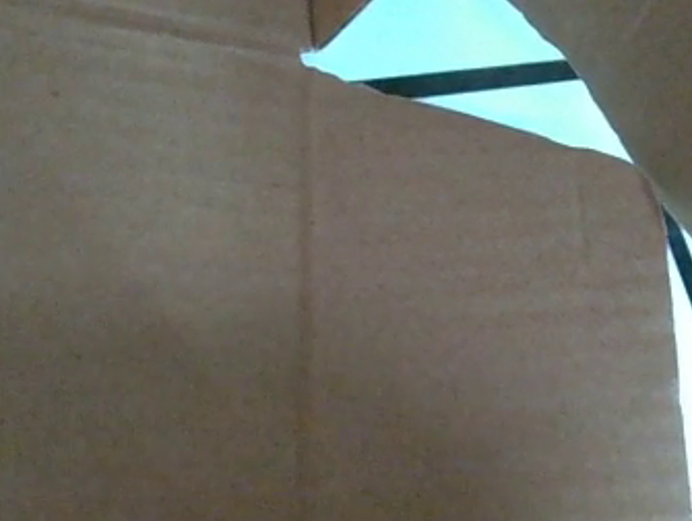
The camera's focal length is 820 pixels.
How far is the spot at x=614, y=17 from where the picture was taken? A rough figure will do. 12 cm.
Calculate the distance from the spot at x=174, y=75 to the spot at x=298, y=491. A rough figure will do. 6 cm.
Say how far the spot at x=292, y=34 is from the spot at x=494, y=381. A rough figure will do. 6 cm.
